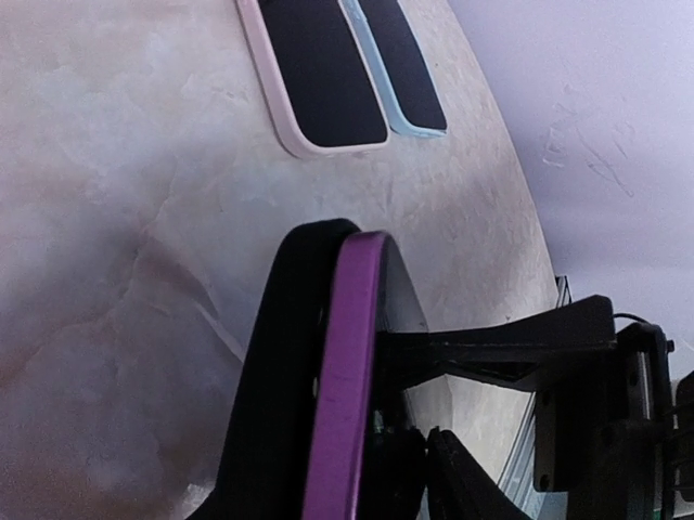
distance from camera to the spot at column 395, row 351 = 0.08 m.
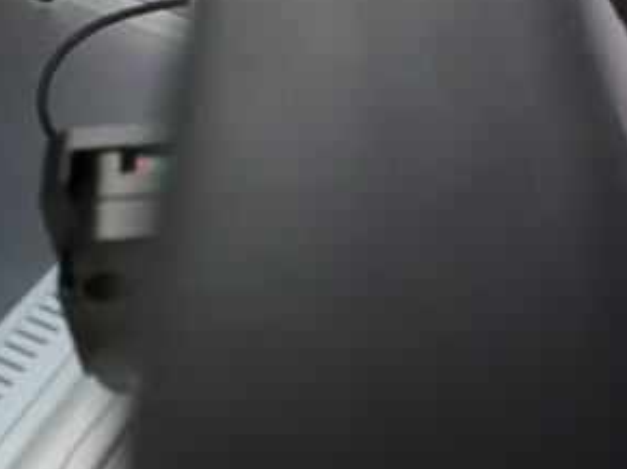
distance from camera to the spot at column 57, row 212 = 0.18 m.
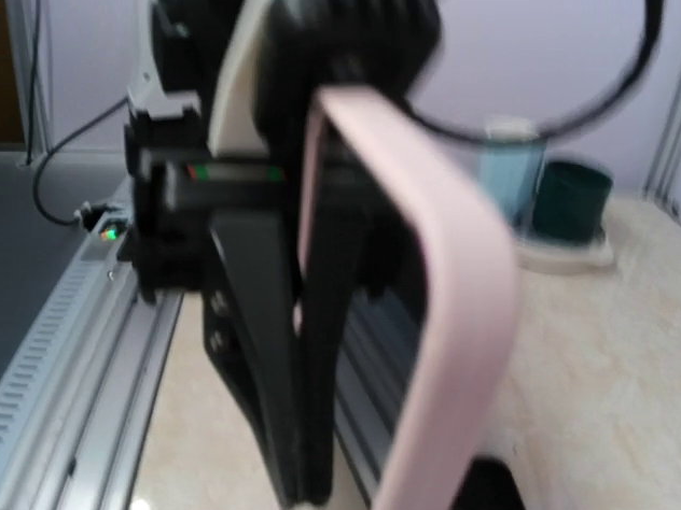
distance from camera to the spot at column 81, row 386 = 0.40 m.
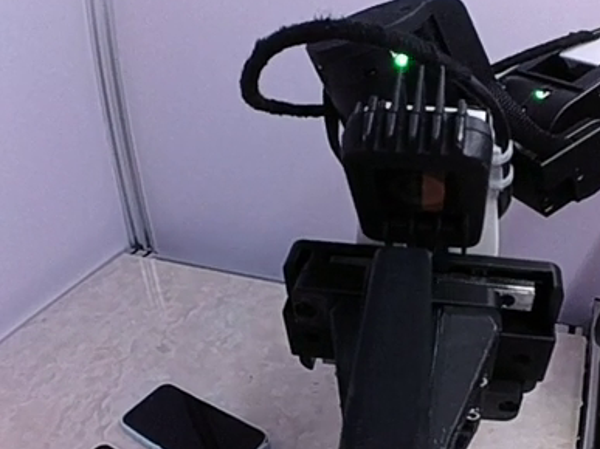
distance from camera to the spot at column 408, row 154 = 0.12 m.
